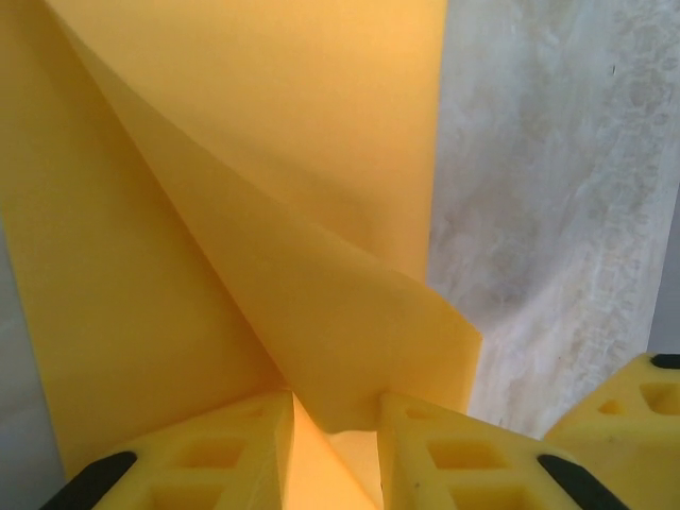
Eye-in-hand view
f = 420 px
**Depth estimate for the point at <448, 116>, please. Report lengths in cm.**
12.1 centimeters.

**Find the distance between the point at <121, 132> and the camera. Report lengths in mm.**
65 millimeters, roughly.

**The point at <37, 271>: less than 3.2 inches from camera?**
Yep

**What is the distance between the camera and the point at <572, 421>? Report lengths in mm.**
Roughly 91 millimeters.

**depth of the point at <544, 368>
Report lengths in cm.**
The point at <544, 368> sits about 22.6 centimeters away.

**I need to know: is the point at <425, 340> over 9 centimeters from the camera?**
Yep

